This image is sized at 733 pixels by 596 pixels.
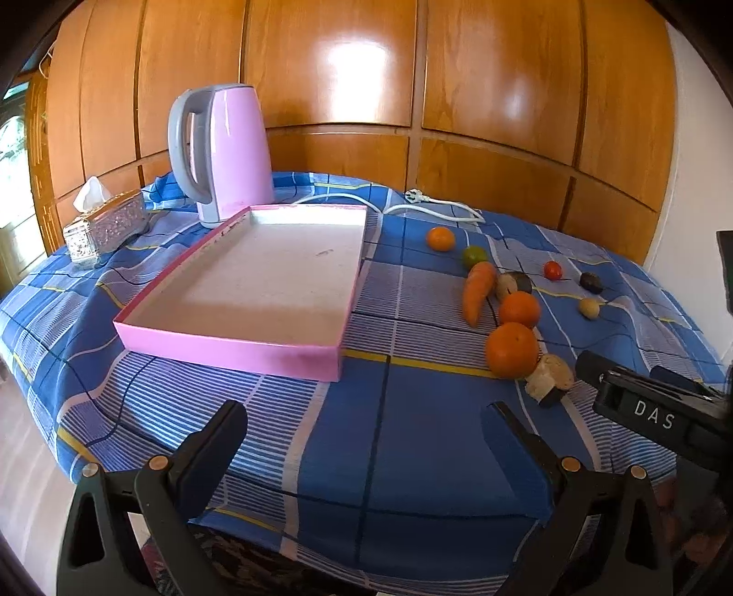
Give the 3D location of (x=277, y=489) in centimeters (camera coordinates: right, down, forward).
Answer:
(-4.1, 8.2, 11.3)

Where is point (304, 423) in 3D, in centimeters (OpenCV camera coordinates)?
(-3.2, 5.6, 14.2)

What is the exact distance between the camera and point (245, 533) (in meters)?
0.088

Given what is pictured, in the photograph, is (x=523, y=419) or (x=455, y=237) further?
(x=455, y=237)

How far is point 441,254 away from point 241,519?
0.348m

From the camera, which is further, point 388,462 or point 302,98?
point 302,98

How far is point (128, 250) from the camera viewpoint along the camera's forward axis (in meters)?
0.364

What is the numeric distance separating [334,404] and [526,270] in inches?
12.89

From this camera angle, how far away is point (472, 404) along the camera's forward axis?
0.530ft

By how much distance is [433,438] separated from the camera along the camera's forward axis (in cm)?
14.1

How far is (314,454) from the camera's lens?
12.7cm

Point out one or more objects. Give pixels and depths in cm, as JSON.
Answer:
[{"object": "pink kettle", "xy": [225, 151], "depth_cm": 33.1}, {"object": "carrot", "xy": [478, 291], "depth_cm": 24.4}, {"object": "shallow pink tray", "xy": [229, 342], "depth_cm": 14.9}, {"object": "pale round fruit", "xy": [589, 308], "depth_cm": 25.1}, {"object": "green fruit", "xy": [474, 257], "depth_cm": 30.7}, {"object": "small red fruit", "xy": [553, 269], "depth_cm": 32.2}]

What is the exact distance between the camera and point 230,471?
11.7cm

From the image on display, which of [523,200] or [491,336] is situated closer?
[491,336]

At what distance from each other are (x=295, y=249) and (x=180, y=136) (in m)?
0.241

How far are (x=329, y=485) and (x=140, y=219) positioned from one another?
606 mm

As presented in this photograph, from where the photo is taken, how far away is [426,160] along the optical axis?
51.4cm

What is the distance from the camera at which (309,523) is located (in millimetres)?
103
